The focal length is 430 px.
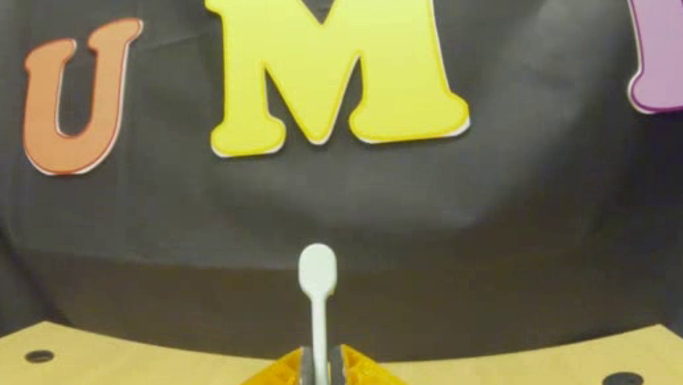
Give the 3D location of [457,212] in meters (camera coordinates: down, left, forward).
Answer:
(0.027, -0.135, 0.480)

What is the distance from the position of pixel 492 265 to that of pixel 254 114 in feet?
1.22

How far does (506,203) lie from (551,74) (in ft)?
0.60

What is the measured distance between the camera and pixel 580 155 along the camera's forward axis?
0.44 metres

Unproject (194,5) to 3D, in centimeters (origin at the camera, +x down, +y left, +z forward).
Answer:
(-31.9, 22.3, 55.7)

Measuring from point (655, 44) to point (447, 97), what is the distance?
0.29m

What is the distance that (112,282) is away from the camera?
58.0cm

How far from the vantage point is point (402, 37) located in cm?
48.9

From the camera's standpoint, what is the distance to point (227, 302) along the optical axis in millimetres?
557

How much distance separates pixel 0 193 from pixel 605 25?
3.437 feet

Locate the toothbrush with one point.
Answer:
[317, 312]

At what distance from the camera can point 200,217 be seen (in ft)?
1.81

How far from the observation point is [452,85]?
477mm

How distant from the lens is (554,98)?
0.44 metres

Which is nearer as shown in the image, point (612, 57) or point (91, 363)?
point (612, 57)

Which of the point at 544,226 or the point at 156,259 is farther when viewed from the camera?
the point at 156,259

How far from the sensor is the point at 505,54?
1.503 feet

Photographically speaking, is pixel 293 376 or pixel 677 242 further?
pixel 677 242
